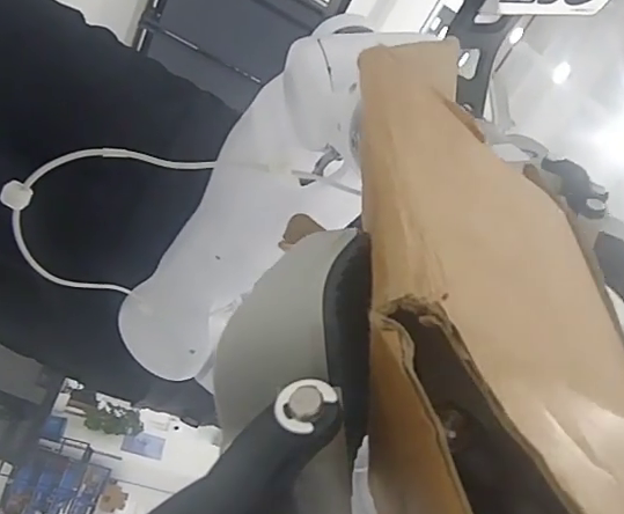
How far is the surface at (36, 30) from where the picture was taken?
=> Roughly 71.3 cm.
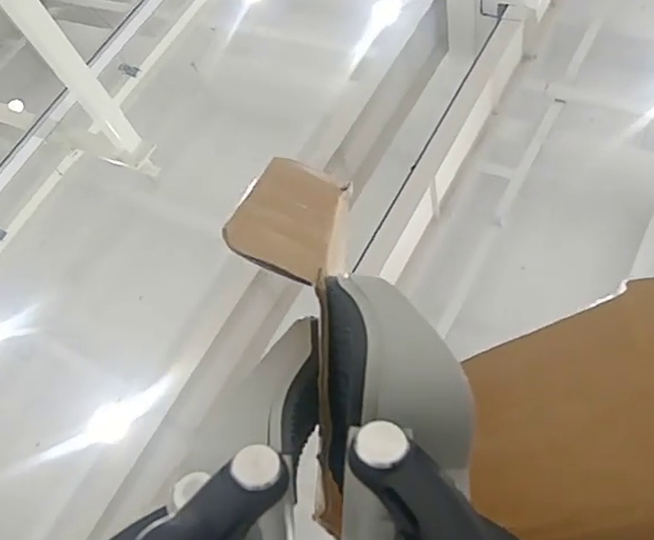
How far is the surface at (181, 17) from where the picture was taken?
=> Roughly 532.6 cm.
